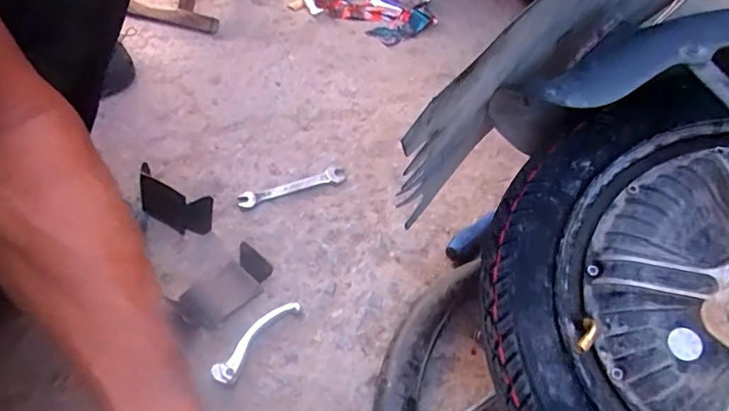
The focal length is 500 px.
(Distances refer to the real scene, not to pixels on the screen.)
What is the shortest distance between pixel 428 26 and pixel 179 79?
0.519 meters

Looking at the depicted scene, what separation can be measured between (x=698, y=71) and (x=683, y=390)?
204 millimetres

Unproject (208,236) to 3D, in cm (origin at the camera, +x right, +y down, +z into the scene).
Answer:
(-19.8, 3.9, 63.6)

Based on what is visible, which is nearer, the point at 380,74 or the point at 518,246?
the point at 518,246

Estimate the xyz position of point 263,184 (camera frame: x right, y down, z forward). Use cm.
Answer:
(-14.2, -2.9, 70.5)

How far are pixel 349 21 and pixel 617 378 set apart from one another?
90.5 cm

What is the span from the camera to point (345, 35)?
1.006 meters

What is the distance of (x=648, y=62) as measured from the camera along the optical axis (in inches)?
13.55

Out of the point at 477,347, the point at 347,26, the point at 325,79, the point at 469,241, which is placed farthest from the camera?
the point at 347,26

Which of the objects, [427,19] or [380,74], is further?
[427,19]

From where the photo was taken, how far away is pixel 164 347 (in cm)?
30.3

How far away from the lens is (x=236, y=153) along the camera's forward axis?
0.746 meters

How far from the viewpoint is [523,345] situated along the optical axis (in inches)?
12.75

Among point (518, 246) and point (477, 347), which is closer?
point (518, 246)

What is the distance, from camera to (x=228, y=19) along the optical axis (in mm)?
1059

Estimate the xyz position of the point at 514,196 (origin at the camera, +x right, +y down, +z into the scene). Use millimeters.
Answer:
(112, -7, 376)

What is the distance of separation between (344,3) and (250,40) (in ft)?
0.775

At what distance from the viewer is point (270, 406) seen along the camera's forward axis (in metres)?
0.498

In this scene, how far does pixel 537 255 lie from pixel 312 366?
0.918 feet

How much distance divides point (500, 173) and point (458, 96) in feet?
1.569

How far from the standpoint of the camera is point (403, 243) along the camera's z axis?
25.15 inches

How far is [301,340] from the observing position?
21.57 inches

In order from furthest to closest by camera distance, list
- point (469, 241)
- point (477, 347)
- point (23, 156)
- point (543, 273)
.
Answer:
point (469, 241) → point (477, 347) → point (543, 273) → point (23, 156)
